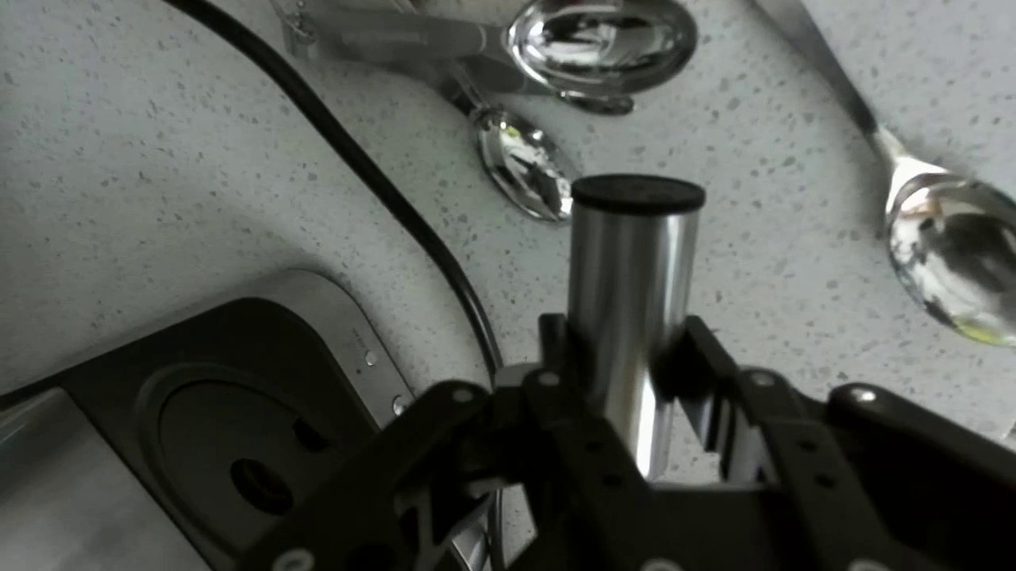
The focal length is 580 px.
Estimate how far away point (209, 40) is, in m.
0.218
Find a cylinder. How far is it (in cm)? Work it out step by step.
Pixel: (631, 262)
Edges: (567, 315), (681, 332)
Apparent size = sqrt((681 - 567)^2 + (332 - 315)^2) = 115 px
Actual size ≈ 2.9 cm
Depth = focal length * actual size / apparent size = 580 * 2.9 / 115 = 14.6 cm
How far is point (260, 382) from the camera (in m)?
0.243
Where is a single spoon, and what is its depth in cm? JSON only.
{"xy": [956, 246], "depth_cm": 16.5}
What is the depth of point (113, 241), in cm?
28.5
